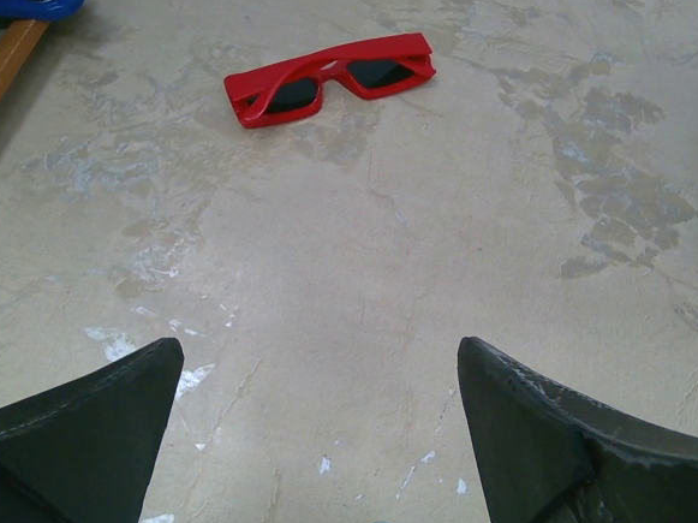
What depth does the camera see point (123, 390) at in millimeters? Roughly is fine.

Approximately 105 millimetres.

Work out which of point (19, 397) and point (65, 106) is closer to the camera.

Point (19, 397).

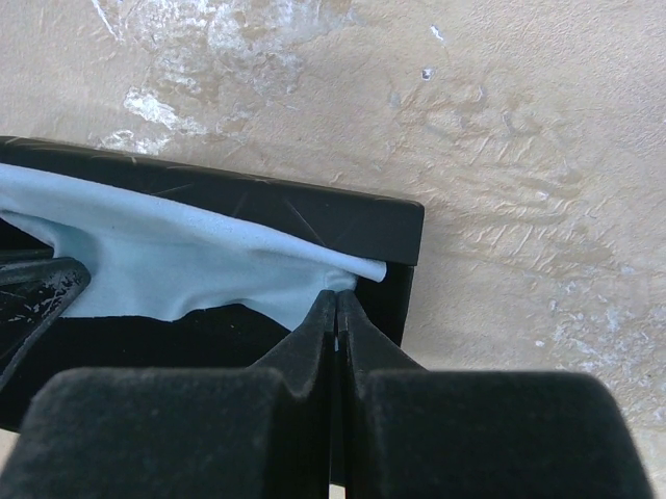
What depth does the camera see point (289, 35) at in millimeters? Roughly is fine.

Approximately 144 millimetres.

